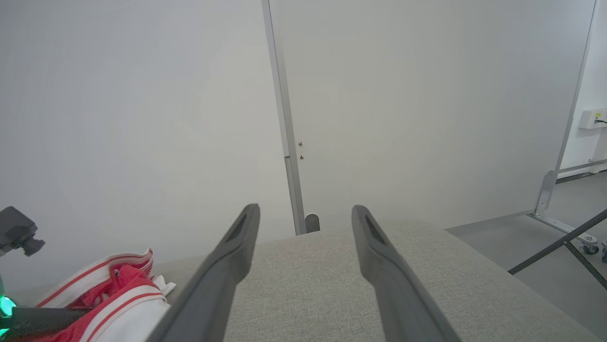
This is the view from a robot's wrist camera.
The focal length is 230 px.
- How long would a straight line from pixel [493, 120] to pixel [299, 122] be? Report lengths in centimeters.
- Best guess: 58.9 cm.
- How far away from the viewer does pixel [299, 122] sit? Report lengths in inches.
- Estimated at 23.7 in.
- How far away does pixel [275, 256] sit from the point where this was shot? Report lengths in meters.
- About 0.375 m from the camera.
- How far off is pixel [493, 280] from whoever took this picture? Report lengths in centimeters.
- Roughly 28.5 cm from the viewpoint.
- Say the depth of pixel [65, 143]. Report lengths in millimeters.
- Pixel [65, 143] sits about 477 mm away.
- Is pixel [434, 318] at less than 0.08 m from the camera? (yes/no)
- yes
